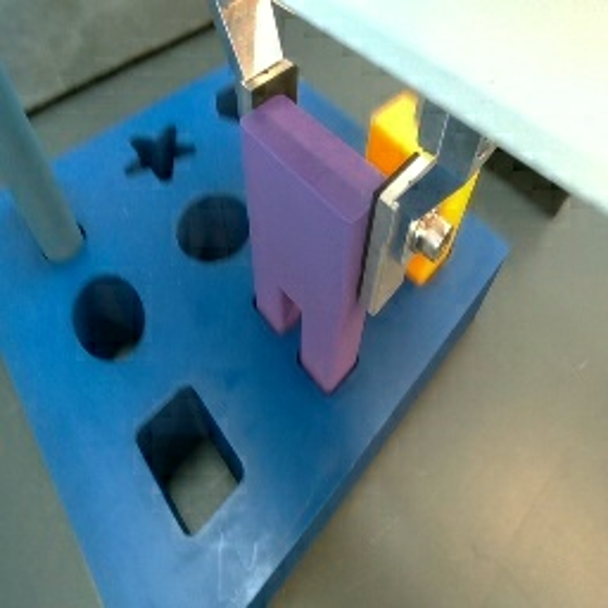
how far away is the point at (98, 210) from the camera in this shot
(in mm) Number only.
216
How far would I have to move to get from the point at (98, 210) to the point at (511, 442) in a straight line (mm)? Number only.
259
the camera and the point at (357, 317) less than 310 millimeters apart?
Yes
